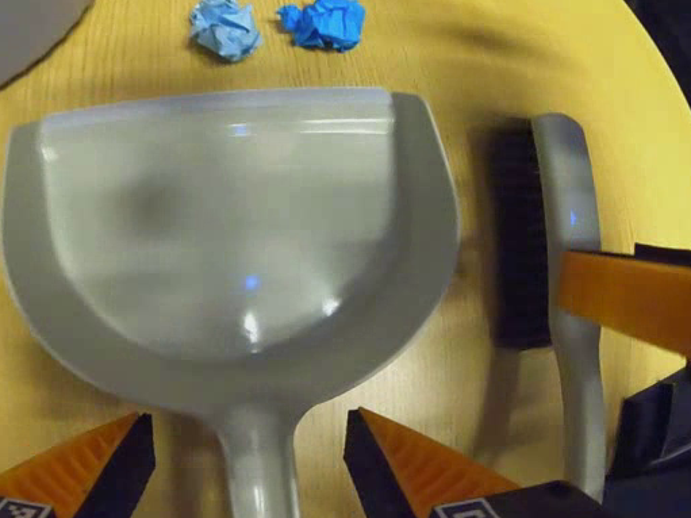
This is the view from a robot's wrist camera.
### Straight-line distance, the surface at (377, 35) to the surface at (130, 171) (cm)? Tell me briefly.
Looks like 19.0 cm.

### Is the gap between the camera and the dustpan located at (226, 229) smaller than 50 cm?
yep

